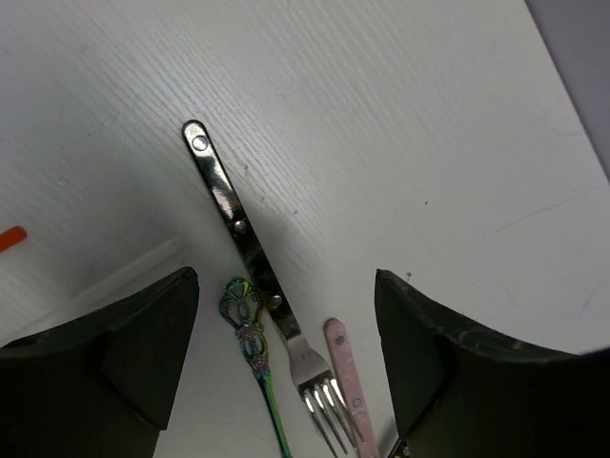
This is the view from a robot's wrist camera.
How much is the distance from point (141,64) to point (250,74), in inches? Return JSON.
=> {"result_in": 2.1}
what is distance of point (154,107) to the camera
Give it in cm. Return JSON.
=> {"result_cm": 18.2}
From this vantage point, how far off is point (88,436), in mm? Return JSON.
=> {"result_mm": 76}
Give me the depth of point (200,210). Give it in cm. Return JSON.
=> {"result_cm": 19.7}
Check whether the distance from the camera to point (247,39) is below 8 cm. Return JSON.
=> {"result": false}
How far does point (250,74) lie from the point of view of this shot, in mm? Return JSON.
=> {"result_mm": 192}
